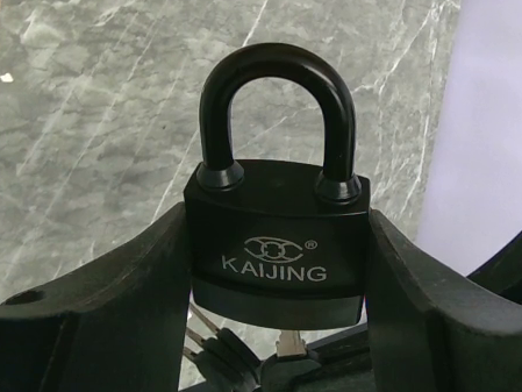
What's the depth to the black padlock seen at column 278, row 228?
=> 12.3 cm
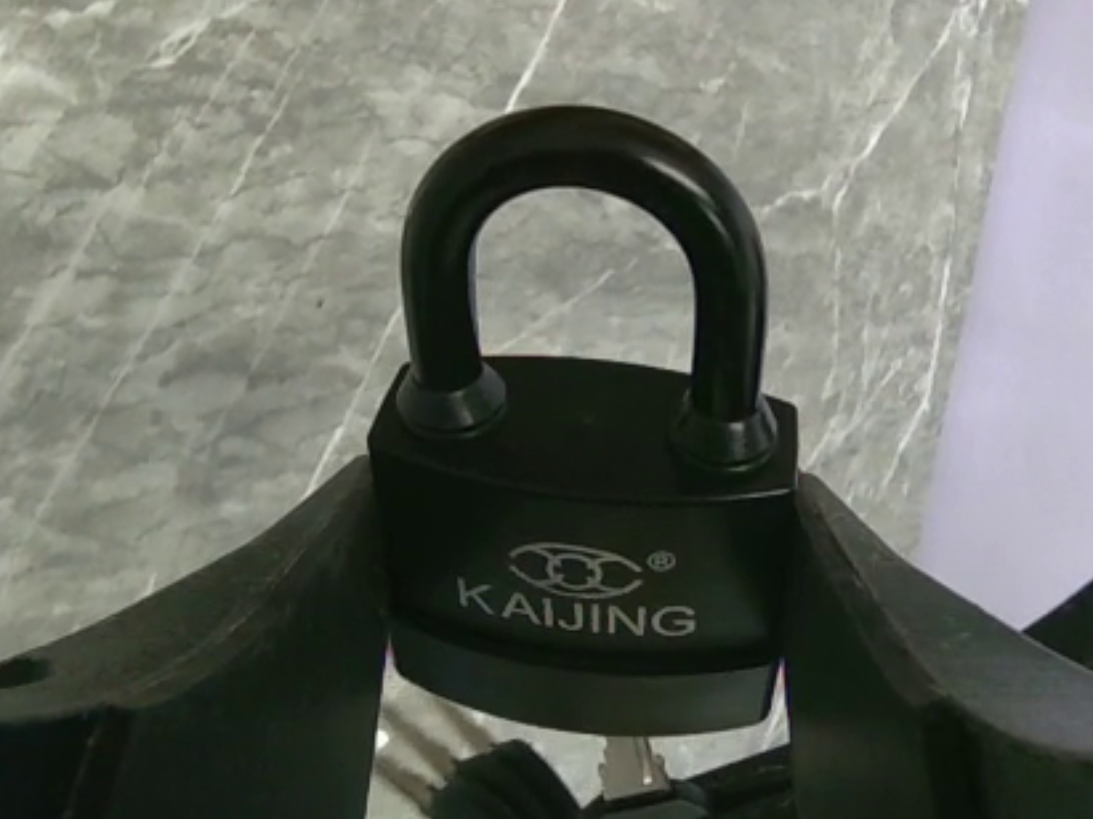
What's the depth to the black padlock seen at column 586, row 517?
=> 12.3 cm
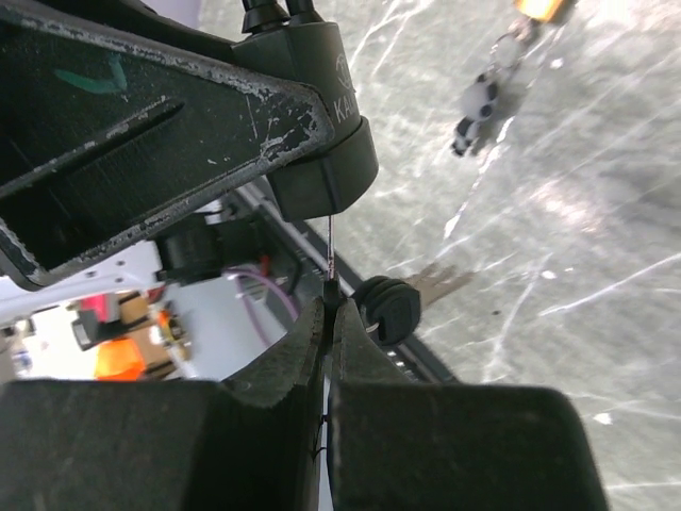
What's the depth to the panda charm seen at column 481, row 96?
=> 29.0 cm
